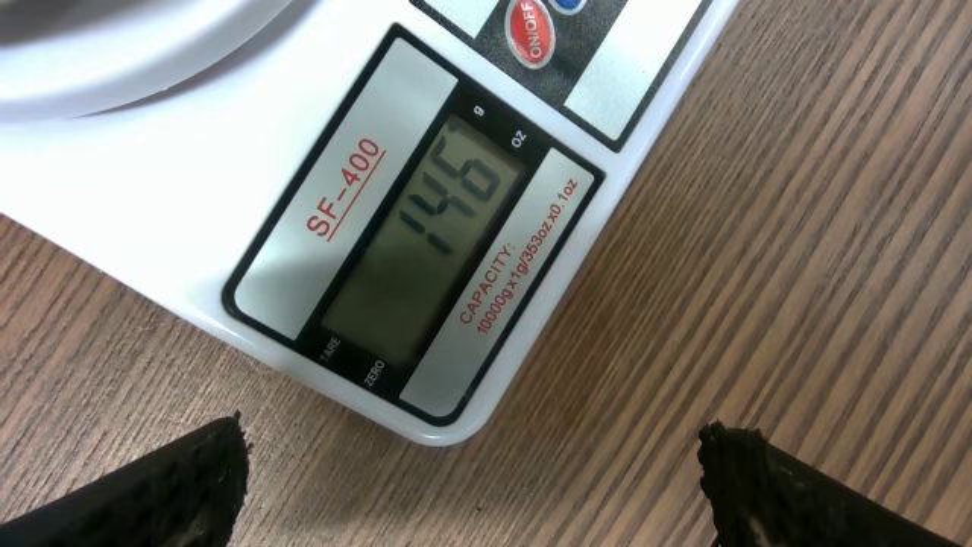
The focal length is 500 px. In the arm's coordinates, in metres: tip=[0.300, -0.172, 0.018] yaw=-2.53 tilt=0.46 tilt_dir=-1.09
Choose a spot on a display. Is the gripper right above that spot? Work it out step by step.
Display: pixel (389, 303)
Going straight down, the gripper lands at: (479, 427)
Offset right in the picture: about -0.020 m
Offset up in the picture: about 0.027 m
Picture right, in the arm's axes = (cos(yaw), sin(yaw)) = (cos(-2.53), sin(-2.53)) = (-0.819, -0.574)
Picture up, in the arm's axes = (-sin(yaw), cos(yaw)) = (0.574, -0.819)
Move = offset right * picture right + offset up * picture up = -0.020 * (-0.819, -0.574) + 0.027 * (0.574, -0.819) = (0.032, -0.011) m
Target = tip + move = (0.300, -0.172) + (0.032, -0.011) = (0.332, -0.183) m
Distance to move = sqrt(0.032^2 + (-0.011)^2) = 0.034 m
Lined up (within 0.02 m)? 0.034 >= 0.02, so no
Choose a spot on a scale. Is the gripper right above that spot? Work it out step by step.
Scale: pixel (353, 196)
Going straight down, the gripper lands at: (479, 427)
Offset right in the picture: about -0.027 m
Offset up in the picture: about 0.049 m
Picture right, in the arm's axes = (cos(yaw), sin(yaw)) = (cos(-2.53), sin(-2.53)) = (-0.819, -0.574)
Picture up, in the arm's axes = (-sin(yaw), cos(yaw)) = (0.574, -0.819)
Move = offset right * picture right + offset up * picture up = -0.027 * (-0.819, -0.574) + 0.049 * (0.574, -0.819) = (0.050, -0.025) m
Target = tip + move = (0.300, -0.172) + (0.050, -0.025) = (0.350, -0.197) m
Distance to move = sqrt(0.050^2 + (-0.025)^2) = 0.056 m
Lined up (within 0.02 m)? 0.056 >= 0.02, so no
